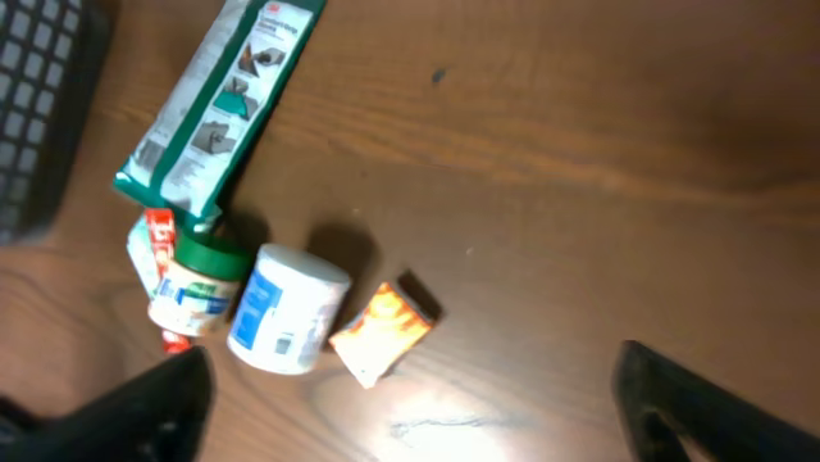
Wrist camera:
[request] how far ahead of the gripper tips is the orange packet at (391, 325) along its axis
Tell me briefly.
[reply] Roughly 194 millimeters.
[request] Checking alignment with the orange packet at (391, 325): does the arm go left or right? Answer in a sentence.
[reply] The answer is left.
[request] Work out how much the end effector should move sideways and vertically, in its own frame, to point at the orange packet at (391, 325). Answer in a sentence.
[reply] It's 13 millimeters left and 133 millimeters down.
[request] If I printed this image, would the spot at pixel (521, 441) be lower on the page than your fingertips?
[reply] Yes.
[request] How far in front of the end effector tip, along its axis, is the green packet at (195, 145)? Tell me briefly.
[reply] About 354 millimeters.
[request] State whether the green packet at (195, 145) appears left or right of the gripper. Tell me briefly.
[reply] Left, as far as I can tell.
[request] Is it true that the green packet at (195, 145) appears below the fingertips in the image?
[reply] No.
